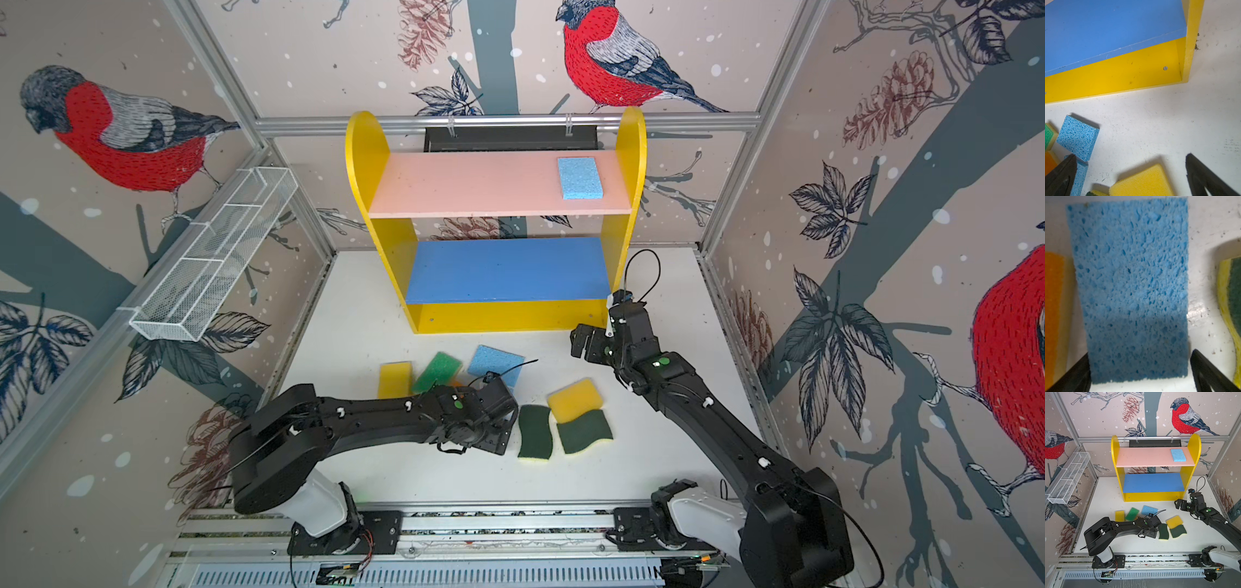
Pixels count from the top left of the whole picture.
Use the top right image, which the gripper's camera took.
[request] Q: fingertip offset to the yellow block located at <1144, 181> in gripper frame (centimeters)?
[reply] 2.5 centimeters to the right, 12.9 centimeters down and 5.0 centimeters forward
